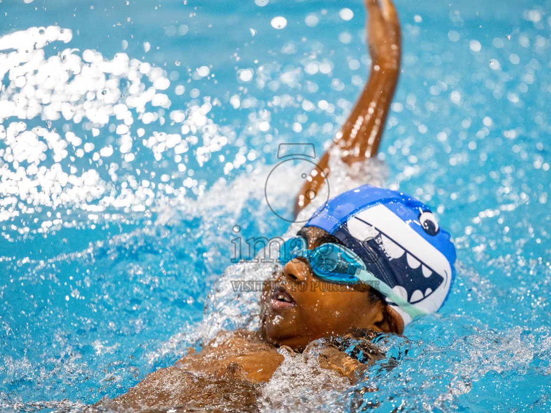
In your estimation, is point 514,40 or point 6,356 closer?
point 6,356

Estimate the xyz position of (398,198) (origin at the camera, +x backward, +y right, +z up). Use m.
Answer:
(-4.85, 0.49, 0.03)

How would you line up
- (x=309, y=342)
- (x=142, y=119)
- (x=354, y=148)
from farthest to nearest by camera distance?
1. (x=142, y=119)
2. (x=354, y=148)
3. (x=309, y=342)

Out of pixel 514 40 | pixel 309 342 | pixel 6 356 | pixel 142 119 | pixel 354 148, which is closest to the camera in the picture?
pixel 309 342

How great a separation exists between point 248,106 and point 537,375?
4107mm

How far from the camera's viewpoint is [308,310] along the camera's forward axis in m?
4.46

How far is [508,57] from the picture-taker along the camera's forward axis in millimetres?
9516

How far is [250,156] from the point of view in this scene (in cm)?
783

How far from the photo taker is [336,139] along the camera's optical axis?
6595 mm

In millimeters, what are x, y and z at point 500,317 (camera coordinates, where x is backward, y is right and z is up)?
(-5943, 1104, -547)

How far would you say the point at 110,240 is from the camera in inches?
266

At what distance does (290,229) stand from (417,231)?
1677 mm

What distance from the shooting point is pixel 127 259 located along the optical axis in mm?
6633

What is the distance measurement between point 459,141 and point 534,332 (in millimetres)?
3237

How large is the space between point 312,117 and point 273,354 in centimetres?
431

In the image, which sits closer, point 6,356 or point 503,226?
point 6,356

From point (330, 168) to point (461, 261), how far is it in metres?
0.94

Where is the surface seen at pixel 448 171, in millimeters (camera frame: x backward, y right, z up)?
(-8016, 1141, 229)

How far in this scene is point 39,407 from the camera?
4144mm

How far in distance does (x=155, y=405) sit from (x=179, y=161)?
368 centimetres

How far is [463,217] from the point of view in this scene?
290 inches

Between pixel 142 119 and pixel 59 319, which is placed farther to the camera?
pixel 142 119

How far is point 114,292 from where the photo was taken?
633 cm
